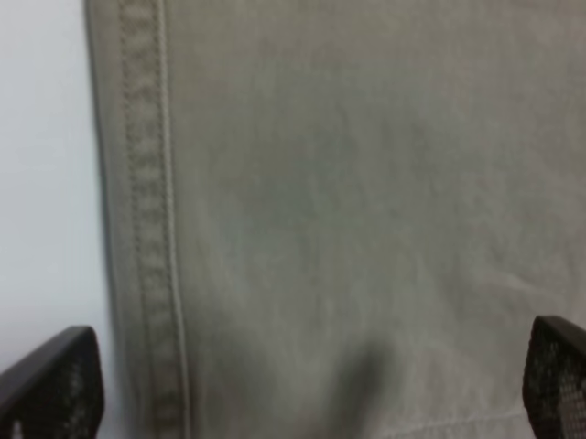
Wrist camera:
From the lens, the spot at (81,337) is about 11.6 cm away.
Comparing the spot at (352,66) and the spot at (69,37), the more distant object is the spot at (352,66).
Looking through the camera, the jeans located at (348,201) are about 14.7 cm away.
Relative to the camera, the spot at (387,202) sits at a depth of 15.1 cm.
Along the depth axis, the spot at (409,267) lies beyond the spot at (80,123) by 4.0 cm.
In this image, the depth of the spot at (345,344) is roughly 15.6 cm.
